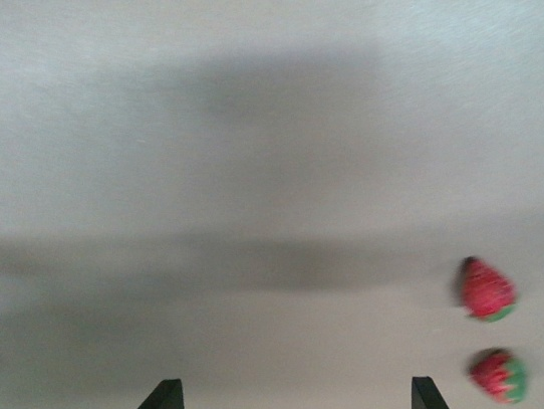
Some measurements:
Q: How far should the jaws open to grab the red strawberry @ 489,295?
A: The true width of the red strawberry @ 489,295 is 3.2 centimetres.
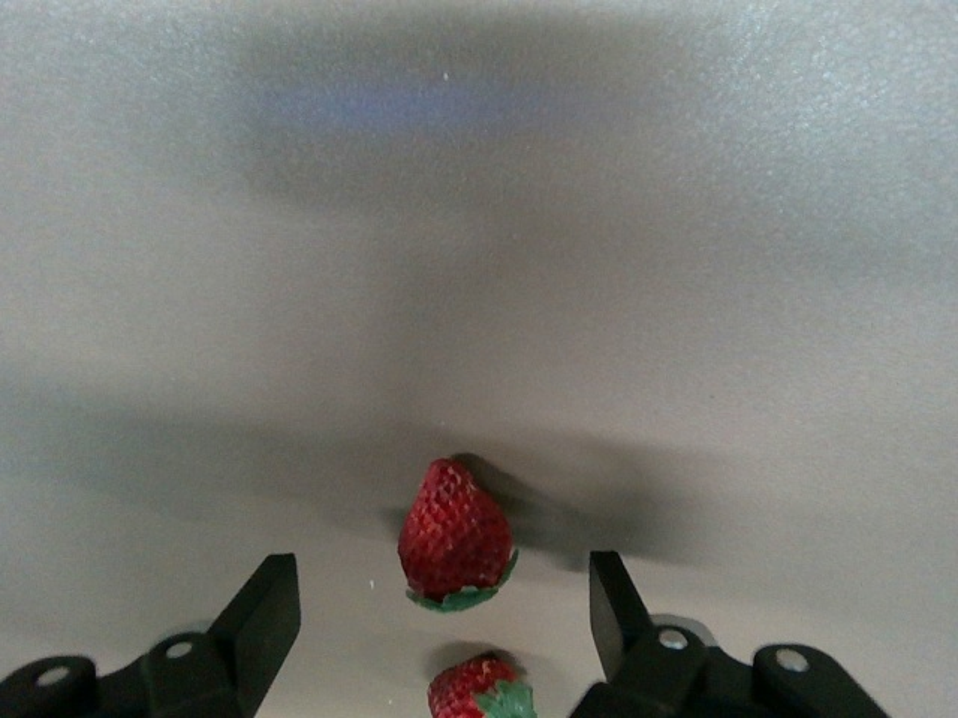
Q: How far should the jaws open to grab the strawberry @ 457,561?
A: The true width of the strawberry @ 457,561 is 3.0 centimetres.
